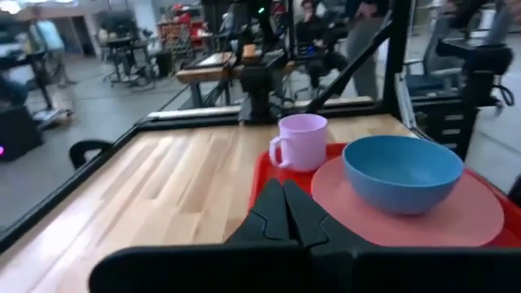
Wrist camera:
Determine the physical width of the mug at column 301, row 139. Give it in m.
0.101 m
